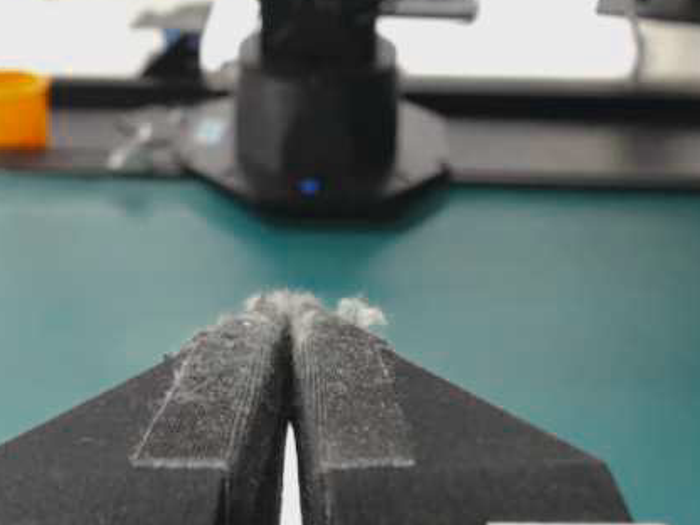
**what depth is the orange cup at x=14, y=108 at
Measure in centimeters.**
84 centimeters

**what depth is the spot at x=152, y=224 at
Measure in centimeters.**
78 centimeters

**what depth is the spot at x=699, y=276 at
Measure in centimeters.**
75 centimeters

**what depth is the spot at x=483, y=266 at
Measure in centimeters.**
75 centimeters

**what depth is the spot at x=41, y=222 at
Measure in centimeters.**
77 centimeters

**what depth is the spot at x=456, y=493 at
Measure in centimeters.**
9 centimeters

